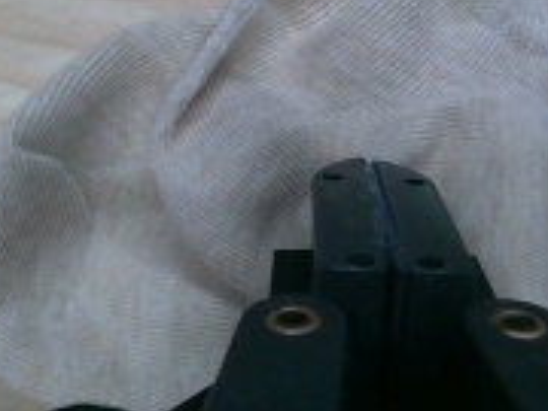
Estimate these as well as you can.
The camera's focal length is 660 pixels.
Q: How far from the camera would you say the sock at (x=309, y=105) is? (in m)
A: 0.111 m from the camera.
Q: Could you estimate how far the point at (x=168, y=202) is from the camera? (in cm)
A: Roughly 9.8 cm from the viewpoint.
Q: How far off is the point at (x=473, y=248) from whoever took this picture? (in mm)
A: That's 97 mm.
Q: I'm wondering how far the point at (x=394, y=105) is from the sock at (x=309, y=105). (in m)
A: ~0.014 m
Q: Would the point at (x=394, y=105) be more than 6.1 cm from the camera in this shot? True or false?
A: true
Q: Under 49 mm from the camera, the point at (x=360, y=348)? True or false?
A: false
